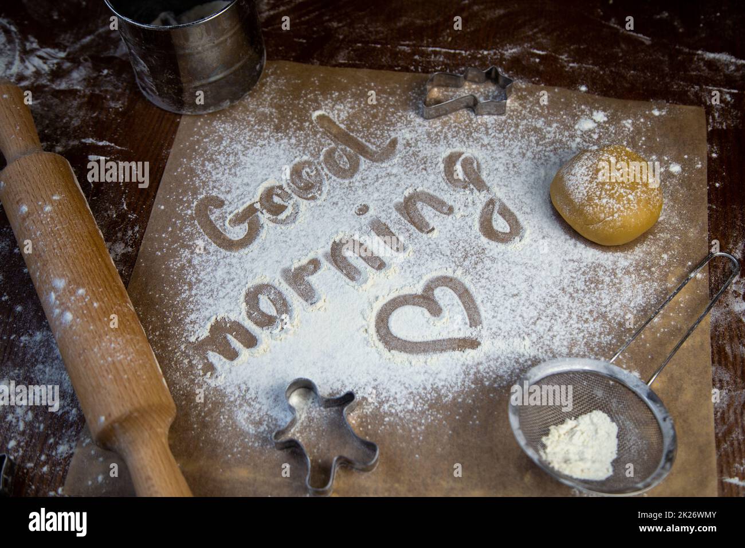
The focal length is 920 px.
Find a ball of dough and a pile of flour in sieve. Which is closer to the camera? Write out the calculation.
Ball of dough: at (607, 195), depth ≈ 54.5 cm
Pile of flour in sieve: at (583, 446), depth ≈ 49.5 cm
Depths: 49.5 < 54.5
Closer: pile of flour in sieve
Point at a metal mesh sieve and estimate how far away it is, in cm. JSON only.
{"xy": [614, 403], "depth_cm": 51.0}
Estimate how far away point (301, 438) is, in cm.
51.1
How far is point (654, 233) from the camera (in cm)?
57.3
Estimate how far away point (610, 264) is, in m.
0.562
